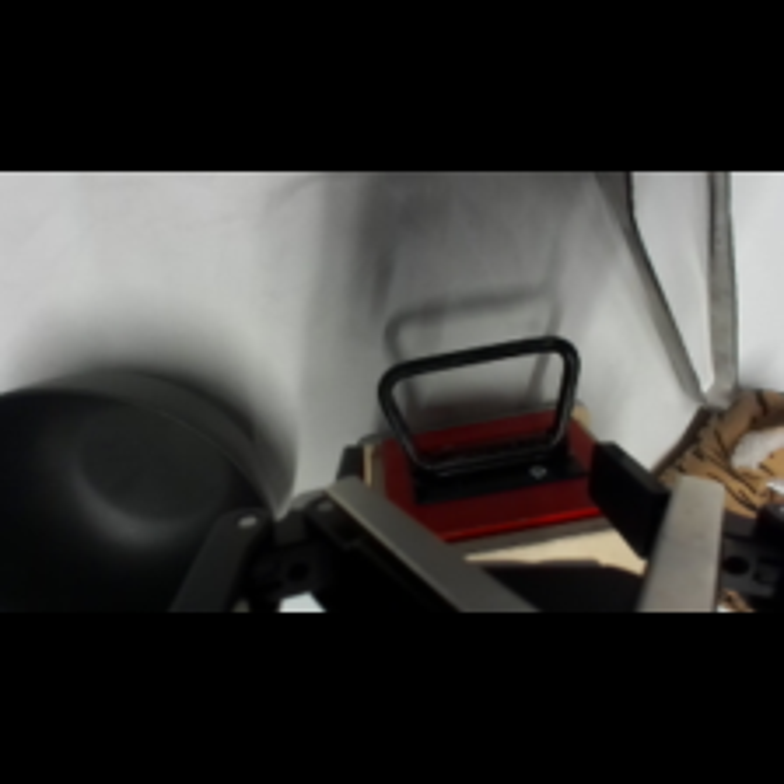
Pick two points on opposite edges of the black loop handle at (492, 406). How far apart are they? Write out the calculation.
Physical size ≈ 10.1 cm
Edges: (388, 426), (574, 392)
Size in pixels = √((574 - 388)² + (426 - 392)²) = 189 px
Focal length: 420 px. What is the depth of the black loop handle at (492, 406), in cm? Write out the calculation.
Distance = focal length · physical size / size in pixels = 420 · 10.1 / 189 = 22.4 cm
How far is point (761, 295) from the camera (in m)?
0.263
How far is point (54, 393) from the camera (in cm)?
19.1
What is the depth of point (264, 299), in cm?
23.8
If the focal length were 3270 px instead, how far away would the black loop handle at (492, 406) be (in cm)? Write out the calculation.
Distance = focal length · physical size / size in pixels = 3270 · 10.1 / 189 = 174.7 cm
